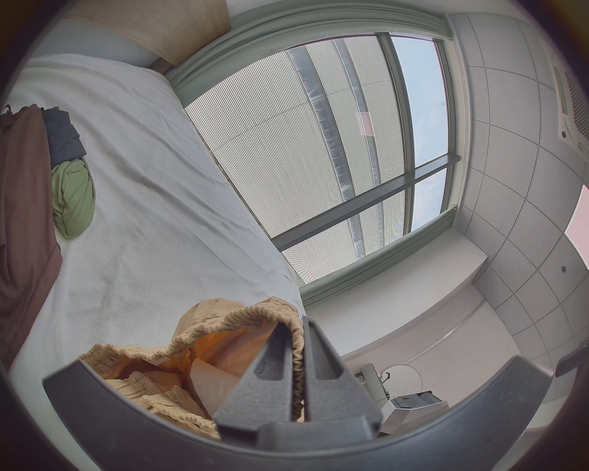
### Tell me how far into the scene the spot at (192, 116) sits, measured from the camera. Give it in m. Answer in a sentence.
In this image, the depth of the spot at (192, 116) is roughly 0.78 m.

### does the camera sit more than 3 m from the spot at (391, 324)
no

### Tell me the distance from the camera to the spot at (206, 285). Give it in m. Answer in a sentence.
Relative to the camera, the spot at (206, 285) sits at a depth of 0.40 m.

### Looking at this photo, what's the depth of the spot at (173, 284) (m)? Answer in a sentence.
The spot at (173, 284) appears at a camera distance of 0.30 m.

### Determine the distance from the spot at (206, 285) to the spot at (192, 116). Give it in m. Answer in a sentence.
The distance from the spot at (206, 285) to the spot at (192, 116) is 1.09 m.

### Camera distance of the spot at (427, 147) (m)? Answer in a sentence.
The spot at (427, 147) lies at roughly 1.33 m from the camera.

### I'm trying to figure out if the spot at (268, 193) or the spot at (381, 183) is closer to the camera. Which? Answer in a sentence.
Between the spot at (381, 183) and the spot at (268, 193), the nearer to the camera turns out to be the spot at (268, 193).

